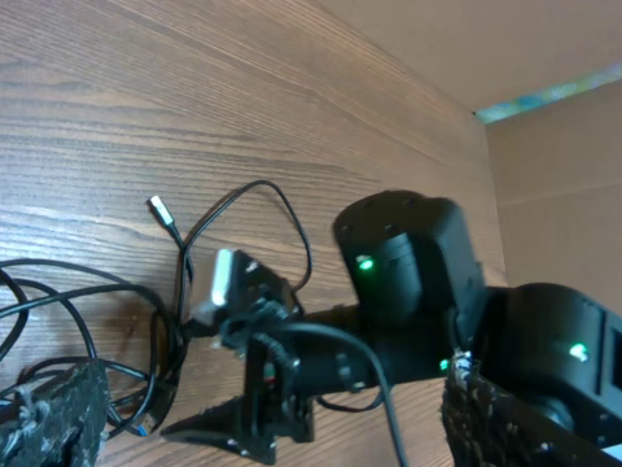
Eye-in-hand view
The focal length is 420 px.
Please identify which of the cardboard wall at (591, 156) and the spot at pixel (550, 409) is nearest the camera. The spot at pixel (550, 409)
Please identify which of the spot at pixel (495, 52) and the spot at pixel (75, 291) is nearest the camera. The spot at pixel (75, 291)
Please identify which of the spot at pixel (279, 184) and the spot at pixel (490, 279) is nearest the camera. The spot at pixel (279, 184)
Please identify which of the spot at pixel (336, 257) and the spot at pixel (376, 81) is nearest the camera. The spot at pixel (336, 257)
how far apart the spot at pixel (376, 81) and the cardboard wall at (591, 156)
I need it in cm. 54.6 centimeters
